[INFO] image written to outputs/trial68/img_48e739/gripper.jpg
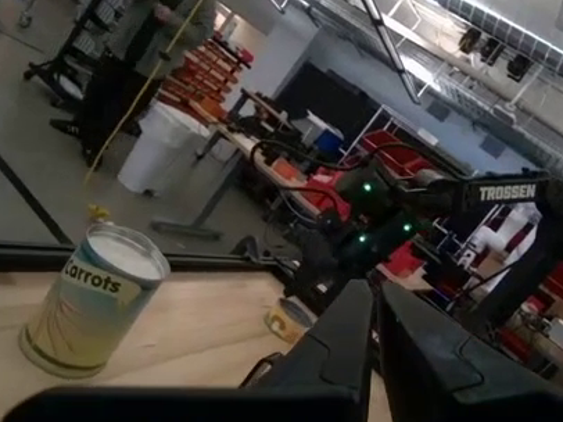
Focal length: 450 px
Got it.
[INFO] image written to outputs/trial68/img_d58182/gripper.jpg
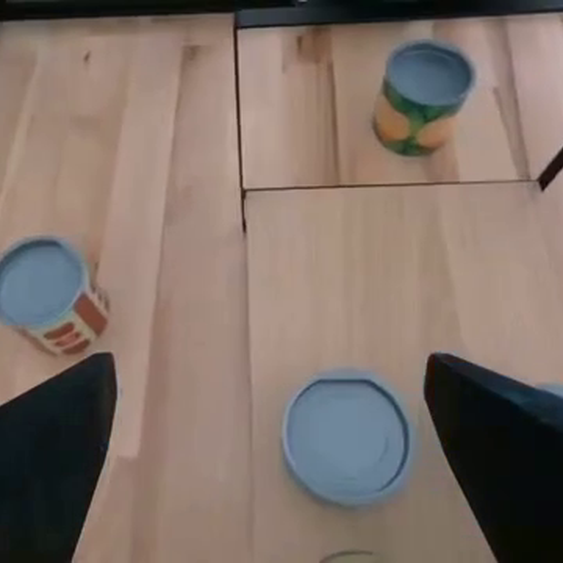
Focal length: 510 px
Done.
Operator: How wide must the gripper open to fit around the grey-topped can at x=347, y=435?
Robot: 0.063 meters
